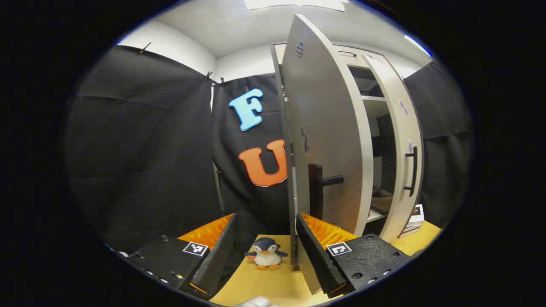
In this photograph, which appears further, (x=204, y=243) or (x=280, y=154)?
(x=280, y=154)

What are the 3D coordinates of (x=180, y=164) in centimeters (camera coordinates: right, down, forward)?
(-54.4, 7.0, 67.5)

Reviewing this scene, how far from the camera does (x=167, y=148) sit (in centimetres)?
60.0

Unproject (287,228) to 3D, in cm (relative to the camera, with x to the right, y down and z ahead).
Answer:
(12.3, 67.6, 93.8)

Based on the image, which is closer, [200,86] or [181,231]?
[181,231]

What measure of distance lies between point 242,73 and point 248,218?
5.865 ft

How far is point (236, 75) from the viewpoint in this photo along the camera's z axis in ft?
4.577

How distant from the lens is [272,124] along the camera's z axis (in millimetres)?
970

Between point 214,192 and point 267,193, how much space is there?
0.394m

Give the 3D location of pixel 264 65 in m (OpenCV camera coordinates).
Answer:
(-0.096, -1.266, 1.353)

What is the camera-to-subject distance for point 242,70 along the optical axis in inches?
54.82

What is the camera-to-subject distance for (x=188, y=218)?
64.3 cm

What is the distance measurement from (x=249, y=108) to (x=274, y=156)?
0.466 meters

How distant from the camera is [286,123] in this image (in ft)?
1.169

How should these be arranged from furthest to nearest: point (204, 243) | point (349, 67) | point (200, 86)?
point (200, 86) > point (349, 67) > point (204, 243)

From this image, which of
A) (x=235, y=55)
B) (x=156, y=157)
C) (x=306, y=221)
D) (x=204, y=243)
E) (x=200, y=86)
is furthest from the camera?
(x=235, y=55)

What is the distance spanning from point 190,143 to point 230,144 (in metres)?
0.303

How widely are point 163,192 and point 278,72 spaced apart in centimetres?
82.7

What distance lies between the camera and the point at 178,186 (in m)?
0.641

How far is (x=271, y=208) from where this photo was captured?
95.1 centimetres

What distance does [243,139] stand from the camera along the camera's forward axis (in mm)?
983

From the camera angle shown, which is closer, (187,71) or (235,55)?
(187,71)

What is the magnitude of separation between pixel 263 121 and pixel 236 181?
1.775 feet
